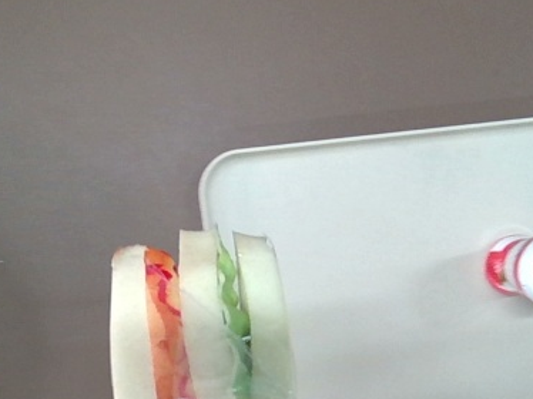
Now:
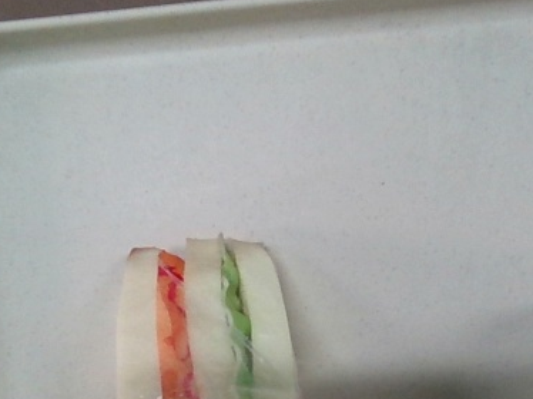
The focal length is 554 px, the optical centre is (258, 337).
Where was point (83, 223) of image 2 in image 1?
[269, 230]
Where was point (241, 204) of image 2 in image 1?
[335, 220]
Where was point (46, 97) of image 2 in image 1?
[251, 176]
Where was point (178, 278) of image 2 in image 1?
moved
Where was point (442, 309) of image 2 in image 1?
[417, 260]
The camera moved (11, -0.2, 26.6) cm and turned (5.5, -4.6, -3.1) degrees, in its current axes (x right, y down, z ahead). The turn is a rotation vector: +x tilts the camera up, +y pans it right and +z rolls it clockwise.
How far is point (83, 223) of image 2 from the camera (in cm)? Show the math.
Same point in image 1: (269, 230)
Lens distortion: small
Without the rotation = (269, 230) rotated by (-5.5, 4.6, 3.1) degrees = (318, 286)
Shift in x = 318 − 83 = 235 px
Pixels from centre = 318 − 258 = 60 px
Depth = (focal length × move right − pixels from centre × move ahead) ÷ shift = (554 × 11 − 60 × 26.6) ÷ 235 = (6094 − 1596) ÷ 235 = 4498 ÷ 235 = 19.1 cm
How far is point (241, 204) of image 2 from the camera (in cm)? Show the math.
Same point in image 1: (335, 220)
Lens distortion: small
Without the rotation = (335, 220) rotated by (-5.5, 4.6, 3.1) degrees = (384, 279)
Shift in x = 384 − 241 = 143 px
Pixels from centre = 384 − 258 = 126 px
Depth = (focal length × move right − pixels from centre × move ahead) ÷ shift = (554 × 11 − 126 × 26.6) ÷ 143 = (6094 − 3351.6) ÷ 143 = 2742.4 ÷ 143 = 19.2 cm
